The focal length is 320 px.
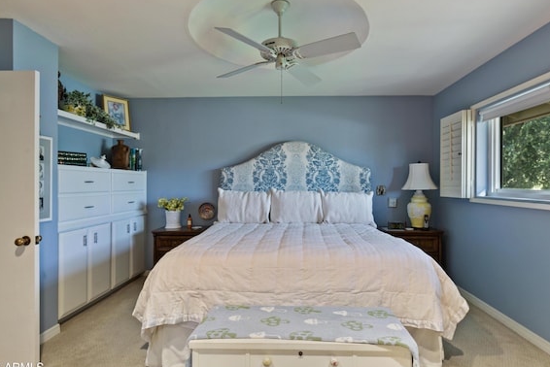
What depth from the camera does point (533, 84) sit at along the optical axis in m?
2.30

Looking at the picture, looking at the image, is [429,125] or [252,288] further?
[429,125]

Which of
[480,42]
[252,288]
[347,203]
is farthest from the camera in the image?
[347,203]

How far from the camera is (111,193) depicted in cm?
351

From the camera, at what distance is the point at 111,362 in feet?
7.31

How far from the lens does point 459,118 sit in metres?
3.18

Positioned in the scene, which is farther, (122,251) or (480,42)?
(122,251)

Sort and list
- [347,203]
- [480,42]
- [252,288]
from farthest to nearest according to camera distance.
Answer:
[347,203], [480,42], [252,288]

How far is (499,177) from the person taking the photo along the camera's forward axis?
9.81ft

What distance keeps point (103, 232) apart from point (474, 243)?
378cm

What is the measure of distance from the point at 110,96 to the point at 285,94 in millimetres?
2186

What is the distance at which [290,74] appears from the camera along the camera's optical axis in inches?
129

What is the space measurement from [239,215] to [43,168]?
188 cm

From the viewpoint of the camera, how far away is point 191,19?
2.27m

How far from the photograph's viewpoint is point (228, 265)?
204 centimetres

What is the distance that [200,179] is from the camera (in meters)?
4.26

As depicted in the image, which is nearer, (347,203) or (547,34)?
(547,34)

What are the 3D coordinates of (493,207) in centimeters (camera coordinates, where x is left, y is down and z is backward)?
(-199, 22, -284)

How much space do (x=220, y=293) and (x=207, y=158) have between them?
2527 mm

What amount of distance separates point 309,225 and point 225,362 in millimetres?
1929

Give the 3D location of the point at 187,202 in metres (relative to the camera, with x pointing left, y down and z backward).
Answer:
(1.16, 0.25, -4.27)

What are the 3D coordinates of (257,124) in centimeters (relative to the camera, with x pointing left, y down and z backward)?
(22, -78, -420)

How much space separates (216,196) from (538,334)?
137 inches
